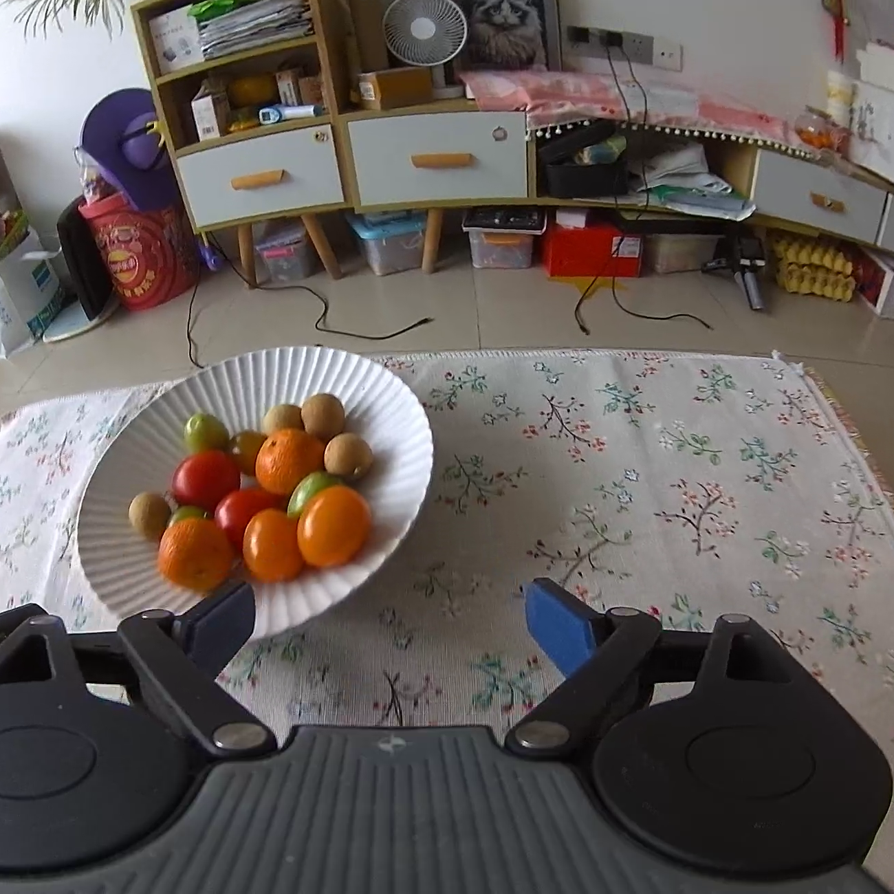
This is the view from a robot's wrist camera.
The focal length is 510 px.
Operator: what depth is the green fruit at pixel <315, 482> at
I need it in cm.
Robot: 24.4
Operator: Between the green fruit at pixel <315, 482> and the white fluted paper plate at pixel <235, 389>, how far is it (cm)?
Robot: 12.2
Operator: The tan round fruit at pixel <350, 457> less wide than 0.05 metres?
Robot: Yes.
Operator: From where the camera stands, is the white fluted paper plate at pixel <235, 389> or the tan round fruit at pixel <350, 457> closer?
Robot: tan round fruit
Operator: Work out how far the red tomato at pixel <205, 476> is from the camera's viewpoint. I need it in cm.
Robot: 27.0
